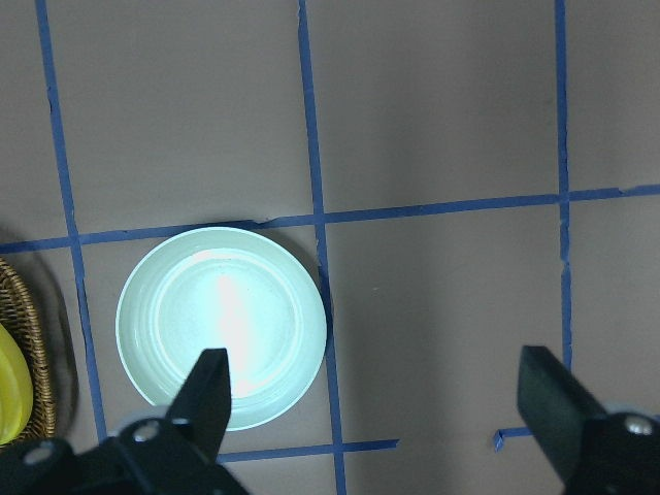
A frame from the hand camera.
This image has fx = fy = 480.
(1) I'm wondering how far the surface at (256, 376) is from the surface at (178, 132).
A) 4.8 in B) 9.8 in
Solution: B
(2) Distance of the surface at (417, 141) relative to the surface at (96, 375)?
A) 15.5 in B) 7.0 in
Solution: A
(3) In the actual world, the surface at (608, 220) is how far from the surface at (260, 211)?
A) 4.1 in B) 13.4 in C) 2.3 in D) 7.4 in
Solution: B
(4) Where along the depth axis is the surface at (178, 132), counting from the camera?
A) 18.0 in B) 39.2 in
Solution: A
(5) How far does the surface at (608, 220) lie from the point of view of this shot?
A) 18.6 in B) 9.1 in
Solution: A
